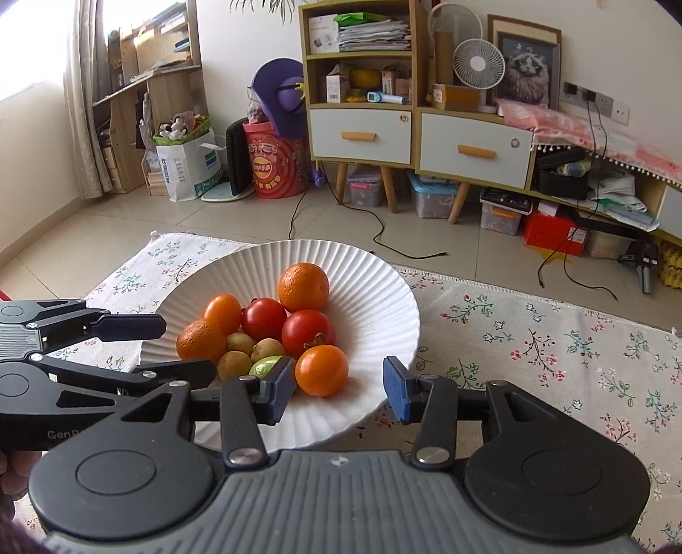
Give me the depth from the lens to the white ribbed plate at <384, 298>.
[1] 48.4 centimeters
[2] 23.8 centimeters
2
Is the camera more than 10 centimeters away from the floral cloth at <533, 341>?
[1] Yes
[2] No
1
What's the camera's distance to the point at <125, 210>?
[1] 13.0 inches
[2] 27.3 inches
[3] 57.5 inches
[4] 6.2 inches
3
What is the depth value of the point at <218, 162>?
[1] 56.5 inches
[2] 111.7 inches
1
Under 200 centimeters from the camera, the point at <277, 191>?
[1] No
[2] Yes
2
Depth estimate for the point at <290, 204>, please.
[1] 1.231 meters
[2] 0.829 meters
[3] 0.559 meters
1
